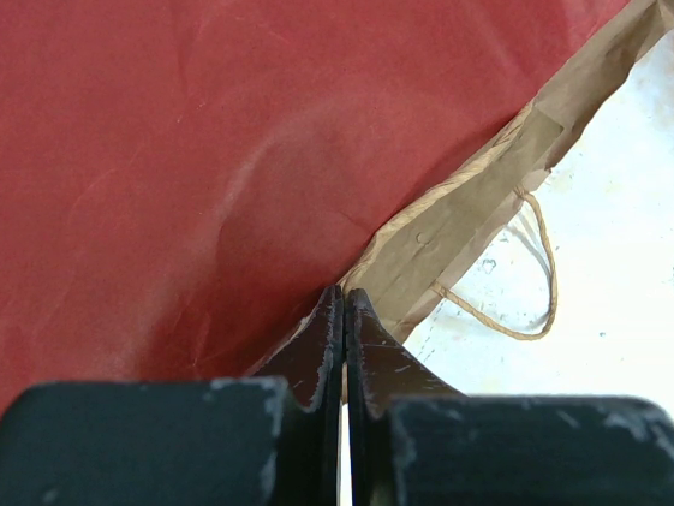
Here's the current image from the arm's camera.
Operator: Is it the point at 114,60 or the point at 576,333 that's closer to the camera?
Robot: The point at 114,60.
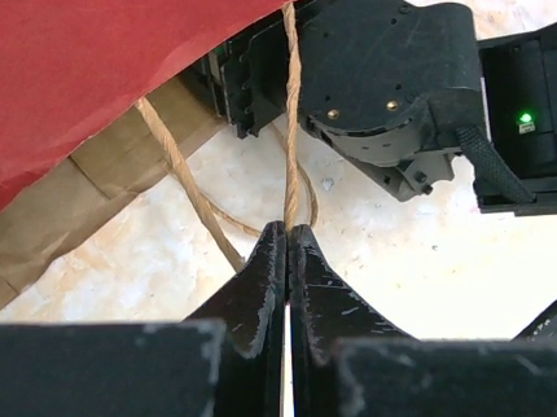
Operator: Is it the point at 413,127 or the point at 334,200 that's closer to the camera?
Robot: The point at 413,127.
